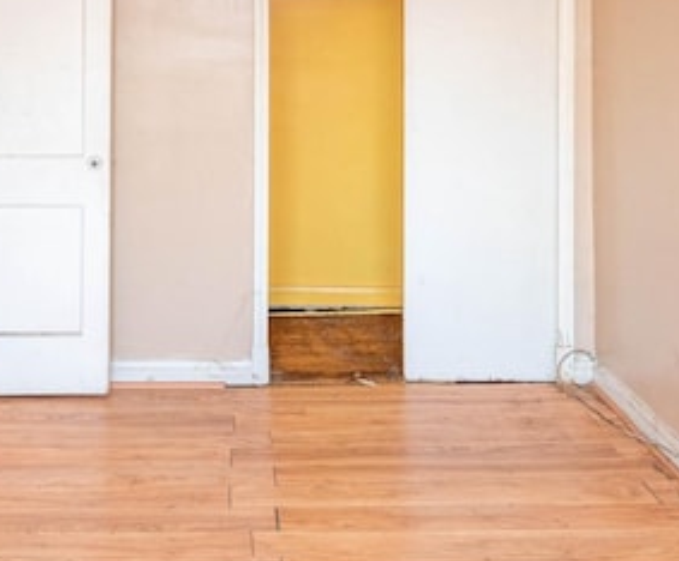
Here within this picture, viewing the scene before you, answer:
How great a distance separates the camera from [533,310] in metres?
4.31

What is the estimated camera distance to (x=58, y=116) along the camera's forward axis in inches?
152

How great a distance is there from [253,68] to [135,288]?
993mm

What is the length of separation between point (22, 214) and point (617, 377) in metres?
2.31

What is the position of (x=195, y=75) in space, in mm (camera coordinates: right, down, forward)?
(-566, -806, 4048)

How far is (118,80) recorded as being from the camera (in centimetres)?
404

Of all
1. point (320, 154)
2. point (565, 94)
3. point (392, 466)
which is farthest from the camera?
point (320, 154)

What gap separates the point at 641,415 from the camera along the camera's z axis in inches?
149

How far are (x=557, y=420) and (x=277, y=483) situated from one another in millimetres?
1140

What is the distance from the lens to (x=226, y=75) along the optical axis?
160 inches

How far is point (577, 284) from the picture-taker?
4.27 m

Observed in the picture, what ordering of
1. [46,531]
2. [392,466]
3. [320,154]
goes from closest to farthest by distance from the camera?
[46,531]
[392,466]
[320,154]

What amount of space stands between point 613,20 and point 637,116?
17.4 inches

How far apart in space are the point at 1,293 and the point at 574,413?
218 cm

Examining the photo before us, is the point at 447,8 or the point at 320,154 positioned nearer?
the point at 447,8

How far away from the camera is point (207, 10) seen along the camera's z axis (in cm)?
400

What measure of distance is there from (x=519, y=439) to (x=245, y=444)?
3.06ft

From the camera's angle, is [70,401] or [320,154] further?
[320,154]

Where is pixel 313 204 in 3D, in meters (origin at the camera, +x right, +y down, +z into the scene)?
(-0.14, -0.40, 5.50)

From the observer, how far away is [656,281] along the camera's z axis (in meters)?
3.59

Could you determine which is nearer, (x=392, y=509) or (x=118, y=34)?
(x=392, y=509)

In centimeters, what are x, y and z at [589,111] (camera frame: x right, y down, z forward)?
(98, -67, 415)

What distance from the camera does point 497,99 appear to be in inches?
163
